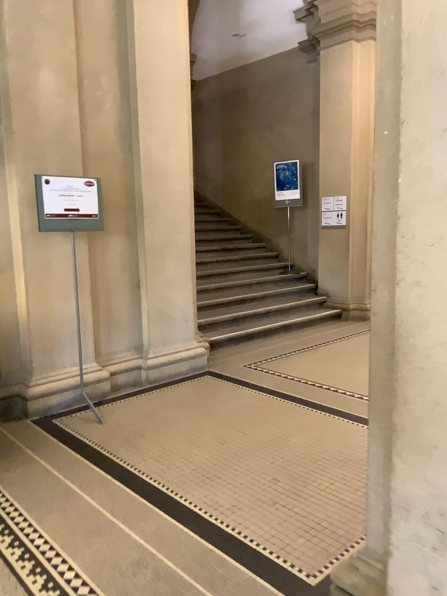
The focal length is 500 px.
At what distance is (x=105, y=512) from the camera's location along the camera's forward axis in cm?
252

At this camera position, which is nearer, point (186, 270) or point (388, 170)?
point (388, 170)

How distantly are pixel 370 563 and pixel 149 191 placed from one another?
3551 millimetres

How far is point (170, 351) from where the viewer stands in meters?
4.78

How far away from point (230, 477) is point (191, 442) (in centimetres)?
54

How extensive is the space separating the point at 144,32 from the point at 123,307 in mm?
2402

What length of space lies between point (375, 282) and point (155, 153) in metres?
3.29

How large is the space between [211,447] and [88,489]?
32.9 inches

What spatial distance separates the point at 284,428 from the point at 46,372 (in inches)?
75.7

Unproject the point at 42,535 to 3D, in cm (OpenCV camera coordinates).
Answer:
(-86, 113, 235)

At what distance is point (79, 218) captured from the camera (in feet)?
12.2

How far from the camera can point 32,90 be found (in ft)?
12.2

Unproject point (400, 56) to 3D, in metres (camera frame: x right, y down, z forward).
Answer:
(0.47, -0.64, 1.33)

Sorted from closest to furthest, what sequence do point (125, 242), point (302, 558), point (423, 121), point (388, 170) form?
point (423, 121) < point (388, 170) < point (302, 558) < point (125, 242)

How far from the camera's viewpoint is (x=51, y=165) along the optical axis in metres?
3.87

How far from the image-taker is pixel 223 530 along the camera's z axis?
2.35 m

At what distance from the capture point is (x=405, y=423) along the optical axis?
1.39 m

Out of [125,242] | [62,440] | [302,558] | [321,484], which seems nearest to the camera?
[302,558]

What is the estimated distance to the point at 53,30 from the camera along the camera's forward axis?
12.4 feet

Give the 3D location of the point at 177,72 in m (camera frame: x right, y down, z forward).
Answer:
(-0.42, -2.00, 4.46)

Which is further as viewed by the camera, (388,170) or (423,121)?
(388,170)

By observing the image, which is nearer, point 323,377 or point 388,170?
point 388,170

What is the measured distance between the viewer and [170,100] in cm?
448
